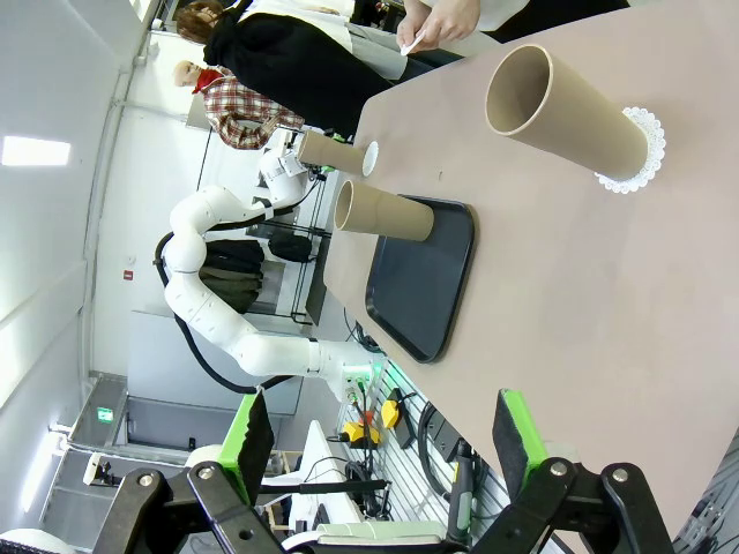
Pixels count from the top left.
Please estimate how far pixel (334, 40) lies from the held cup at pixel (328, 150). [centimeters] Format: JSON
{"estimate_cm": 107.6}
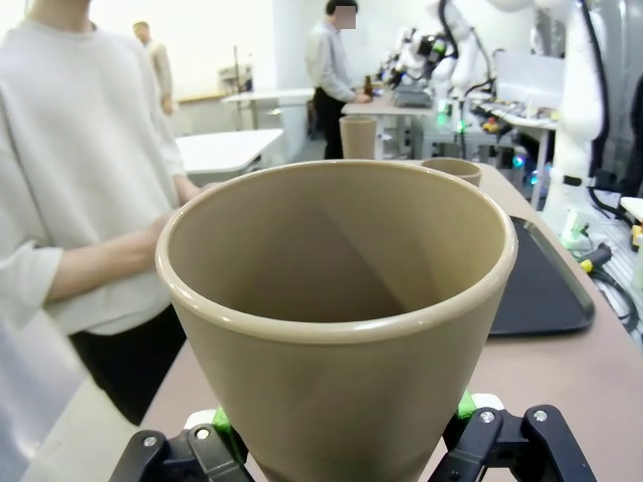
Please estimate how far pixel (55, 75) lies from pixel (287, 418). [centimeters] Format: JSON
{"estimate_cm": 54.7}
